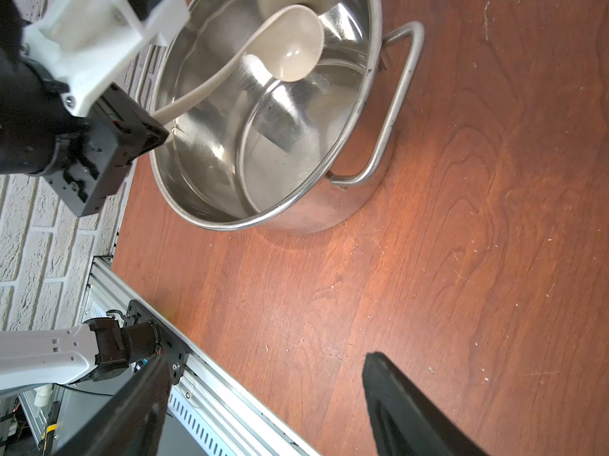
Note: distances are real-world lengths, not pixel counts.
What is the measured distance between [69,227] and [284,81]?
61.2cm

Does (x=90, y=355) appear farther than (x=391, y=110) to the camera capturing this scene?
Yes

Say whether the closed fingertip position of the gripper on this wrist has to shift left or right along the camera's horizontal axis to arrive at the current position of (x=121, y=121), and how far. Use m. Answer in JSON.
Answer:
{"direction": "left", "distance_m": 0.113}

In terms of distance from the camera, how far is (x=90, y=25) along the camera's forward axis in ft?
0.405

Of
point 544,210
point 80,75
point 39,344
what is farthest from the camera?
point 39,344

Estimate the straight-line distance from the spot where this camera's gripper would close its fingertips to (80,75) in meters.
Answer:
0.182

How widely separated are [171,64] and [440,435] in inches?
14.99

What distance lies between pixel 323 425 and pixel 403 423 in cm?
31.5

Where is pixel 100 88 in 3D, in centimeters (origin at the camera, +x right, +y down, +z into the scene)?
(-12.4, -7.9, 13.8)

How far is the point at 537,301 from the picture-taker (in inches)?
10.78

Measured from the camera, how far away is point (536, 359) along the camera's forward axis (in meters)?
0.271

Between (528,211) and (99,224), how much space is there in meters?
0.826

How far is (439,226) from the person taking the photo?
1.013ft

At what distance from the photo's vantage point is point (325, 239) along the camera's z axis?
1.182ft

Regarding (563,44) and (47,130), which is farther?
(563,44)

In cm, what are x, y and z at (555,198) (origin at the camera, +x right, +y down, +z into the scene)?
(23.0, -2.6, 27.5)

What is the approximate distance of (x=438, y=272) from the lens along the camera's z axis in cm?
30.6

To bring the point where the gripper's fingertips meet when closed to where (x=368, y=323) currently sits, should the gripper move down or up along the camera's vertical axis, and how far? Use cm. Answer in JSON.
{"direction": "down", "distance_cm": 5.9}

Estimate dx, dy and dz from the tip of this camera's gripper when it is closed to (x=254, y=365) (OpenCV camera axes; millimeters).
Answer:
(-66, 147, 292)

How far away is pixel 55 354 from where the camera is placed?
31.5 centimetres

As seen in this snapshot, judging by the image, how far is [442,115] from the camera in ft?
1.039

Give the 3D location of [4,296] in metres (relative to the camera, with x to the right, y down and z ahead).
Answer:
(-0.654, 0.141, 0.472)

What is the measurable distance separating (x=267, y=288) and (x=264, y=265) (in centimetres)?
3.3

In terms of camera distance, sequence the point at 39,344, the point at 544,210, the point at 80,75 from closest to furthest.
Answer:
1. the point at 80,75
2. the point at 544,210
3. the point at 39,344

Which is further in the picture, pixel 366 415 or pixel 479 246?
pixel 366 415

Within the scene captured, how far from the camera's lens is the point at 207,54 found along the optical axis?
315 millimetres
